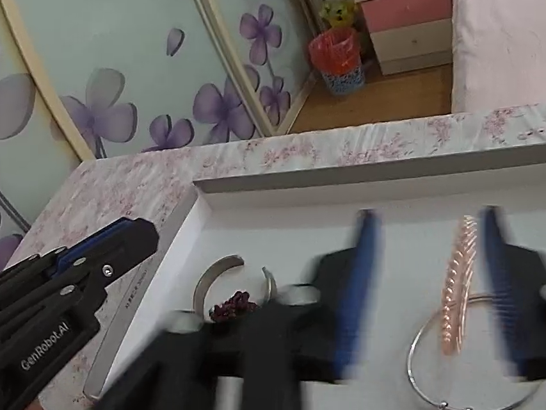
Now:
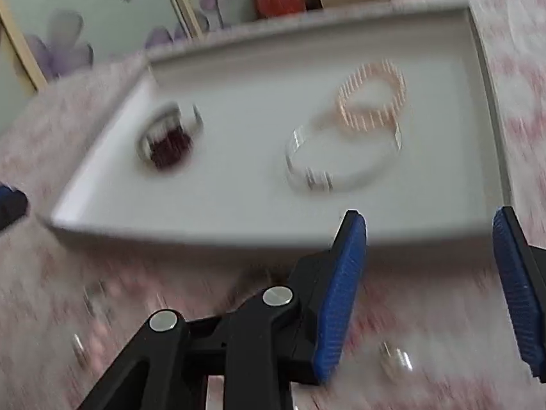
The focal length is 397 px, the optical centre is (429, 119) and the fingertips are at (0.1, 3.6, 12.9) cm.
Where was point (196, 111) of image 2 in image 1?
[265, 270]
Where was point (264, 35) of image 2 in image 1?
[344, 167]
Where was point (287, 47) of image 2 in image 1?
[376, 180]
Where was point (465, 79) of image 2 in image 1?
out of view
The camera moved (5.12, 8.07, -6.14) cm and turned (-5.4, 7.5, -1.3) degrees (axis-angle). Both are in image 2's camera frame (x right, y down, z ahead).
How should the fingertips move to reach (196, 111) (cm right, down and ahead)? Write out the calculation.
Same point in image 1: (265, 270)
Lens distortion: too large to triangulate
Depth by eye: about 27.7 cm
Right of the camera: about -18.7 cm
Down from the camera: about -0.7 cm
From the fingertips = (right, down, depth) - fingertips = (-18.7, -0.7, 27.7) - (0.1, 3.6, 12.9) = (-18.8, -4.3, 14.8) cm
Between the fingers? no
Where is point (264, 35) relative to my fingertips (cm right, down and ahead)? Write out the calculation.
Same point in image 1: (344, 167)
Lens distortion: too large to triangulate
Depth by eye: about 32.0 cm
Right of the camera: about -14.5 cm
Down from the camera: about -7.4 cm
From the fingertips = (right, down, depth) - fingertips = (-14.5, -7.4, 32.0) - (0.1, 3.6, 12.9) = (-14.6, -11.0, 19.1) cm
Between the fingers? no
